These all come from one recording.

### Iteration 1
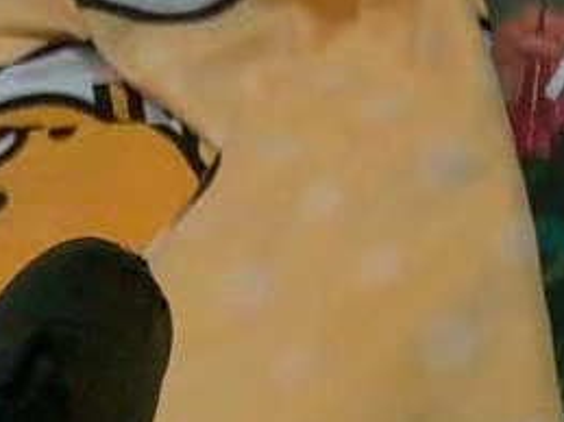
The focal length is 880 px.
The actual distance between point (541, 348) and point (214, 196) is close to 9.0 centimeters.
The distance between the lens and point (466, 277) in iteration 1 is 18.1 centimeters.

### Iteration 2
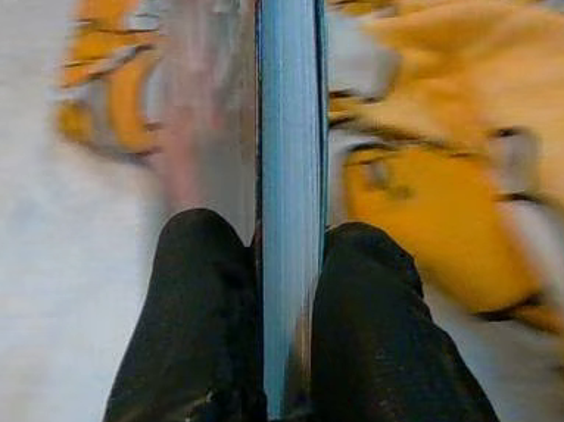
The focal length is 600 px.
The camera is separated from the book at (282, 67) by 8.5 centimeters.
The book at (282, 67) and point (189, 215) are 2.6 centimeters apart.
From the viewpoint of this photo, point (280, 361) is 7.8 centimeters away.
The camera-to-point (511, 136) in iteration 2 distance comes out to 35.6 centimeters.
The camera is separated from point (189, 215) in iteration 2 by 9.0 centimeters.
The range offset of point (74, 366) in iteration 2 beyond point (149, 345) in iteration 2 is 28.7 centimeters.
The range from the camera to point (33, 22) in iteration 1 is 36.7 centimeters.
